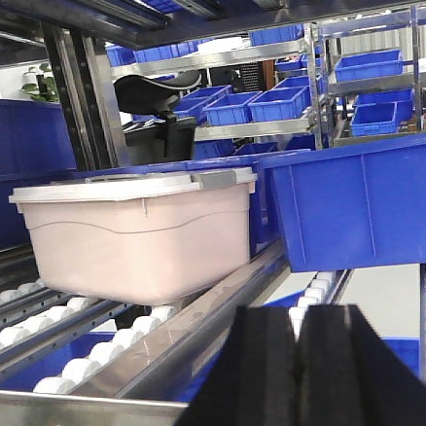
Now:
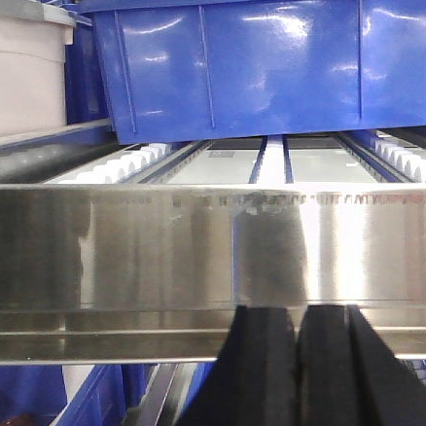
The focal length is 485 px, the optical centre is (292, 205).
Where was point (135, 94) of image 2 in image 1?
[306, 231]
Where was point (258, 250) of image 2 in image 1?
out of view
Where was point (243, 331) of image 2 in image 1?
on the gripper
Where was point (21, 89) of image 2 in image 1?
[219, 240]
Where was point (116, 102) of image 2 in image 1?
[289, 238]
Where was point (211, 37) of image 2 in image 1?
[372, 179]
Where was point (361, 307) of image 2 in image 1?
out of view
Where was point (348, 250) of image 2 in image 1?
out of view
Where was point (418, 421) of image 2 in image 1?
on the gripper
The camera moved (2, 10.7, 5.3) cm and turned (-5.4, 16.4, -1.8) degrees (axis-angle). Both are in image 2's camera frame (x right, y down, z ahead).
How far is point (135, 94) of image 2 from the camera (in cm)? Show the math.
Same point in image 1: (306, 231)
Lens distortion: small
Corrected for the turn = (306, 231) rotated by (5.4, -16.4, 1.8) degrees = (164, 183)
Disparity in y = 183 − 94 = 89 px
Pixels from centre = 183 − 205 = -22 px
Depth = (focal length × move down − pixels from centre × move ahead) ÷ disparity = (485 × 10.7 − (-22) × 5.3) ÷ 89 = (5189.5 − (-116.6)) ÷ 89 = 5306.1 ÷ 89 = 59.6 cm
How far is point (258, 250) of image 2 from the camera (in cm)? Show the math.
Same point in image 1: out of view, so can't triangulate
Depth by eye ≈ 24.5 cm
